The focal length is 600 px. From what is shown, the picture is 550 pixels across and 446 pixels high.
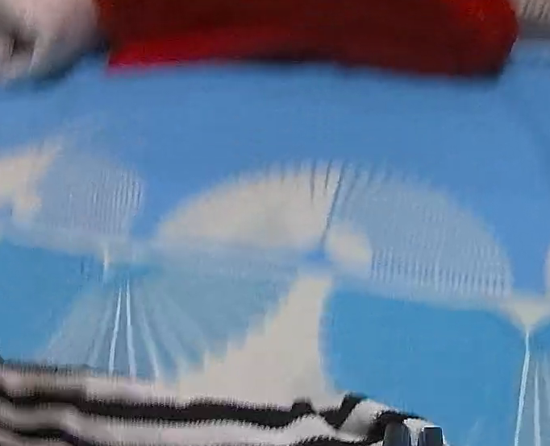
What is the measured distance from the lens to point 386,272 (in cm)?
40.7

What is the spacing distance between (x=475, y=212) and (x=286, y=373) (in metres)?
0.23

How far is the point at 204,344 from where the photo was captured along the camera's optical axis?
1.180ft

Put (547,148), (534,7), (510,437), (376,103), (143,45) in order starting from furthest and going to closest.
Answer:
(534,7) > (143,45) > (376,103) > (547,148) > (510,437)

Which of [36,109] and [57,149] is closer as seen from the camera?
[57,149]

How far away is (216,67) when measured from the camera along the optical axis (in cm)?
81.9

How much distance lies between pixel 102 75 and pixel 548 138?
0.61 meters

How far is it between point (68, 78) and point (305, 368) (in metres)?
0.68

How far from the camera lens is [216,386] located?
0.33 m

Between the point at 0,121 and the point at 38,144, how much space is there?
0.410ft

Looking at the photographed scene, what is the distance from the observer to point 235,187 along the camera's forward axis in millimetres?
524

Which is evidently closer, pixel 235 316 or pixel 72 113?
pixel 235 316

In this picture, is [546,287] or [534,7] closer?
[546,287]

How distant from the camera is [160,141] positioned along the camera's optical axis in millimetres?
619

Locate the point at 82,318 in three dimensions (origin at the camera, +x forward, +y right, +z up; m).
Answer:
(0.391, -0.132, -0.060)

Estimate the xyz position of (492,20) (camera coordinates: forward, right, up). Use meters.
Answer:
(0.697, 0.260, 0.263)

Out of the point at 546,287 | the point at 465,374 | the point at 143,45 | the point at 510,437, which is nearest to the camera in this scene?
the point at 510,437

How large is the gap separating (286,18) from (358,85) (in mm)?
135

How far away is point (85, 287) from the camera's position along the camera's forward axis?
41.9cm

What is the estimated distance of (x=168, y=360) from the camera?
350mm

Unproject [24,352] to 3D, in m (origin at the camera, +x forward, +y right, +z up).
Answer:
(0.366, -0.167, -0.077)

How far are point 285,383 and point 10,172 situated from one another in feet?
1.34

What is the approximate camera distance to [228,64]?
825 millimetres
